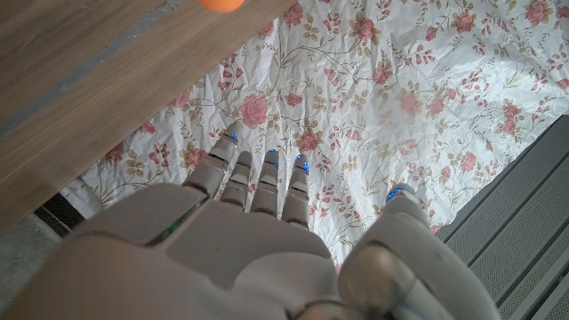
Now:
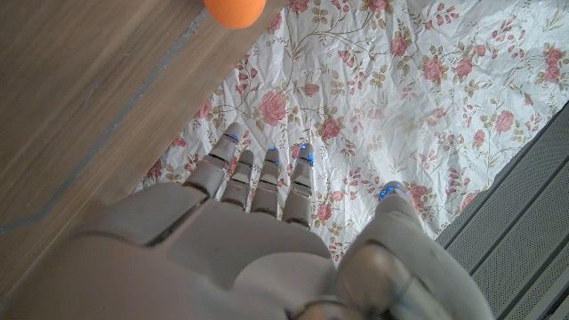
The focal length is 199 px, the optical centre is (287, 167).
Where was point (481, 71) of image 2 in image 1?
[451, 112]
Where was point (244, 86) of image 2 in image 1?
[227, 84]
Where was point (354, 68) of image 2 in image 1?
[337, 87]
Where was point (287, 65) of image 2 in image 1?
[274, 72]
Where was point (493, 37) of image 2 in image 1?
[463, 84]
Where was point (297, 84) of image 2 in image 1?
[281, 92]
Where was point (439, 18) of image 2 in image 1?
[418, 57]
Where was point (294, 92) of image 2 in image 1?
[277, 99]
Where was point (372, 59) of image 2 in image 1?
[355, 82]
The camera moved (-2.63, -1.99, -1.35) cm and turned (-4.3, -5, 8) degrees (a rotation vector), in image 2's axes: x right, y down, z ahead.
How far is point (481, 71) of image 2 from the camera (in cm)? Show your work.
Match in image 1: (451, 112)
Lens distortion: small, but non-square pixels can throw off triangulation
Depth ≈ 57.5 cm
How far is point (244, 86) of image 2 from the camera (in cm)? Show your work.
Match in image 1: (227, 84)
Lens distortion: small, but non-square pixels can throw off triangulation
Depth ≈ 53.3 cm
